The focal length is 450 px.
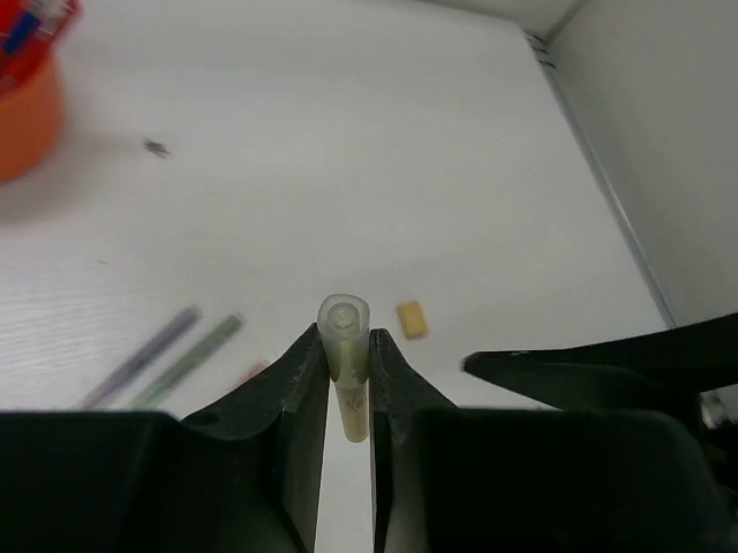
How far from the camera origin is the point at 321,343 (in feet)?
0.411

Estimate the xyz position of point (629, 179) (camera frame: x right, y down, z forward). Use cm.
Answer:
(44.9, -17.7, 75.7)

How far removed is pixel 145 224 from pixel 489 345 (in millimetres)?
353

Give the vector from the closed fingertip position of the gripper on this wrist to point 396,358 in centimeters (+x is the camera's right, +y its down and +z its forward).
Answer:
(1.3, 0.2, -3.8)

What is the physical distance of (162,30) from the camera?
45.0cm

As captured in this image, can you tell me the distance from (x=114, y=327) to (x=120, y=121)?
0.190 meters

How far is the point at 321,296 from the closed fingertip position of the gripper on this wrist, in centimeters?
27.0

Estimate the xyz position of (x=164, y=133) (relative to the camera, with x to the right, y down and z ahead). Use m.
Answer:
(-0.184, -0.138, 0.410)

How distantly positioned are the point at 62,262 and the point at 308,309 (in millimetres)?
194

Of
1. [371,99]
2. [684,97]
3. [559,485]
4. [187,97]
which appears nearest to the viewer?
[559,485]

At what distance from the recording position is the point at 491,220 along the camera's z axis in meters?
0.555

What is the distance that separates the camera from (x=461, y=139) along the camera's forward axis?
58.9cm

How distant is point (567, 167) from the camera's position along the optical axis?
67.2cm

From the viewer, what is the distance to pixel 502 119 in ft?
2.119

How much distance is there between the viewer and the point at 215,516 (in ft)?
0.162

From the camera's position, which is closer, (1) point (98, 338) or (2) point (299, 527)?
(2) point (299, 527)

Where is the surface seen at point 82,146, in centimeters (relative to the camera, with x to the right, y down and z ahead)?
(-23.6, -11.4, 37.3)

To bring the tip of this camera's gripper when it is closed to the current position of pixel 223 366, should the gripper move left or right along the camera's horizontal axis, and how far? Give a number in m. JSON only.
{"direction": "left", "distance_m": 0.107}

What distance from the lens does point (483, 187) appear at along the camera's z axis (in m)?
0.572

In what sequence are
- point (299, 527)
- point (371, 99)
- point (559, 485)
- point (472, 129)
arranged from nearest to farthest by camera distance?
point (559, 485) < point (299, 527) < point (371, 99) < point (472, 129)

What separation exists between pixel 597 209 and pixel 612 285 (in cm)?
12.6

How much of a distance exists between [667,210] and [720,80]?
19.1 cm

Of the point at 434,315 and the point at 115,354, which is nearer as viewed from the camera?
the point at 115,354

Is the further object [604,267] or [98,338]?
[604,267]

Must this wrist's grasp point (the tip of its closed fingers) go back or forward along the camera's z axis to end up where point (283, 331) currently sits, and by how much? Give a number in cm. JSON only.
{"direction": "forward", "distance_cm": 23.9}

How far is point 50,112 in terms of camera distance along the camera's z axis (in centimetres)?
31.6

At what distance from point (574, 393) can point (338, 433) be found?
22.5 cm
